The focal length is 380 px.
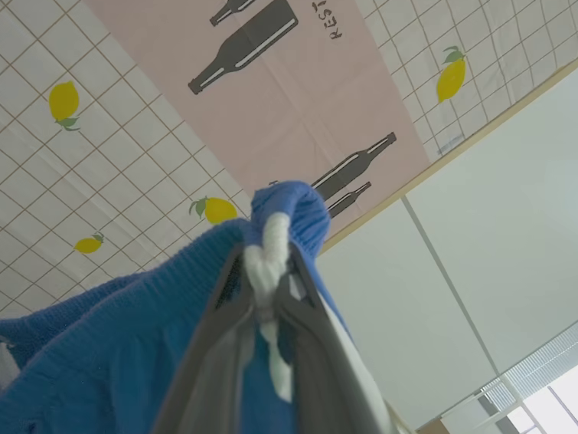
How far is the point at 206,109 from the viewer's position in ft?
1.823

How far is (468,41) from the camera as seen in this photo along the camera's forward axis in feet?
2.158

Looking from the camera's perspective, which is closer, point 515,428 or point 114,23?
point 114,23

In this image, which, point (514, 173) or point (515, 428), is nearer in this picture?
point (514, 173)

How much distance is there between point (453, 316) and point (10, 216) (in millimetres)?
1209

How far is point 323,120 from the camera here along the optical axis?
0.627m

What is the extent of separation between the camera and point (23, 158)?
0.502 meters

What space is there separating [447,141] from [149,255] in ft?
1.930

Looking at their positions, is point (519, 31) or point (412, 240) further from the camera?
point (412, 240)

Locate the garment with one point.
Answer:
(83, 392)

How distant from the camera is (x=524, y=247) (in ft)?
3.808

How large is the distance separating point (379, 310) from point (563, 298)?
0.734 meters

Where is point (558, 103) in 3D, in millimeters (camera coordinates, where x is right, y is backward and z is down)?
(635, -940, -270)

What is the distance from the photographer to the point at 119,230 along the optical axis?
23.42 inches

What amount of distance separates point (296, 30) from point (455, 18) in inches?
10.77

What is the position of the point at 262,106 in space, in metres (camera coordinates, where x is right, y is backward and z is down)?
(-0.042, -0.583, -0.172)

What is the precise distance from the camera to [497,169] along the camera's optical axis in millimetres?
984

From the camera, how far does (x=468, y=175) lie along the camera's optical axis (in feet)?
3.165
